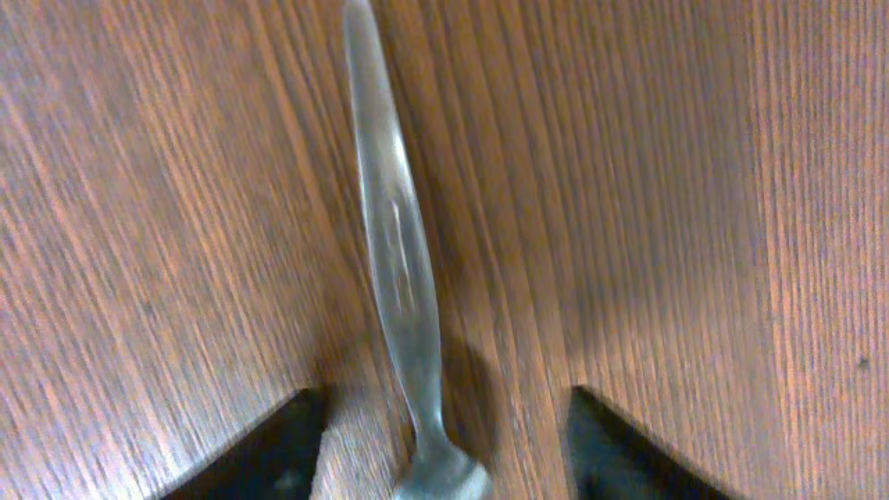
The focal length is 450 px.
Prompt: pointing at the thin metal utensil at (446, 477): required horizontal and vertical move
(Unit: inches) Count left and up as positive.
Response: [+0.0, -0.9]

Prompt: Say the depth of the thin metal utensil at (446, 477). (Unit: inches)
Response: 4.2

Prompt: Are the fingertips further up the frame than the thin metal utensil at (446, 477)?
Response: yes

